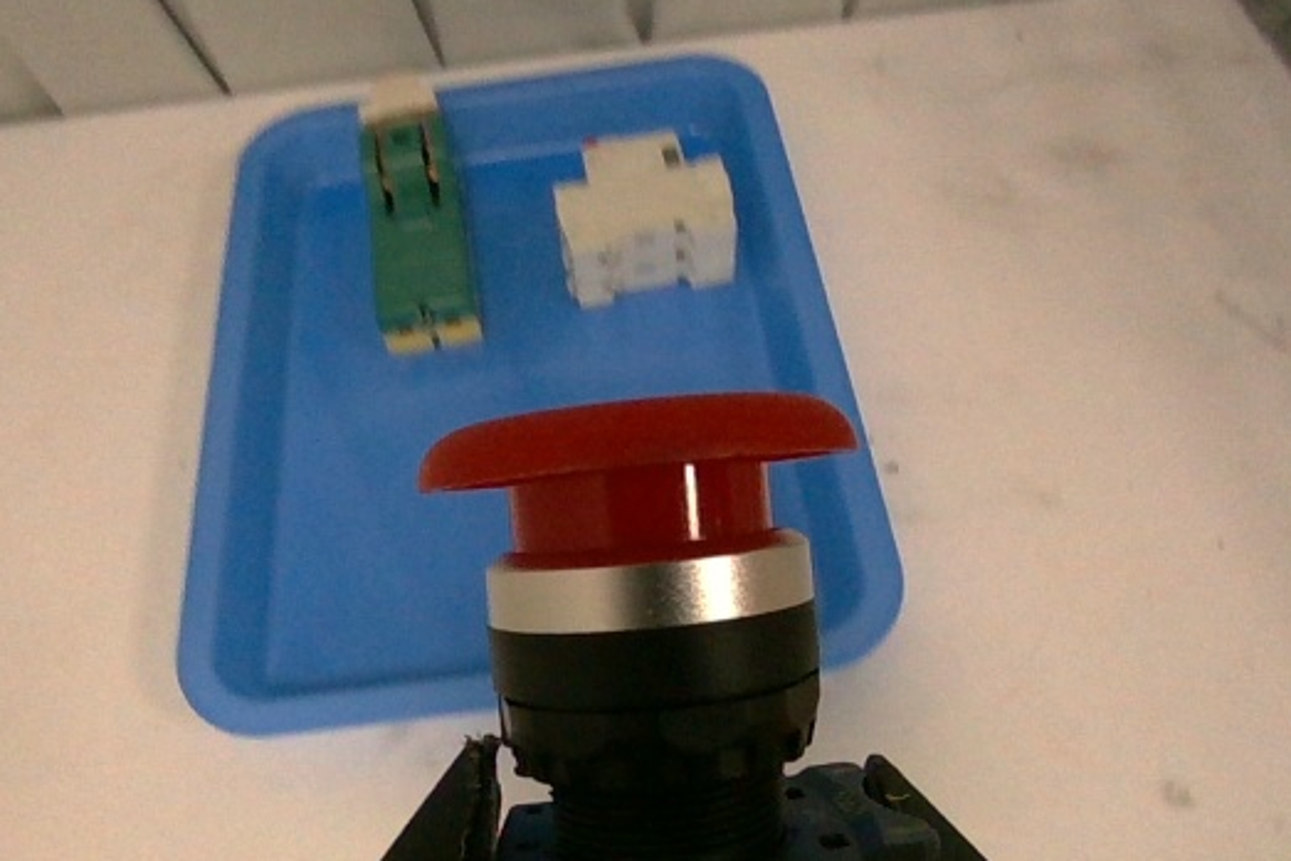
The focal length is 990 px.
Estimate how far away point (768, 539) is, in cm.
8.4
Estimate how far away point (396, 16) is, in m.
0.508
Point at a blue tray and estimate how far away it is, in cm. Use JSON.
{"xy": [334, 600], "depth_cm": 39.9}
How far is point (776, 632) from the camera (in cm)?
8.1
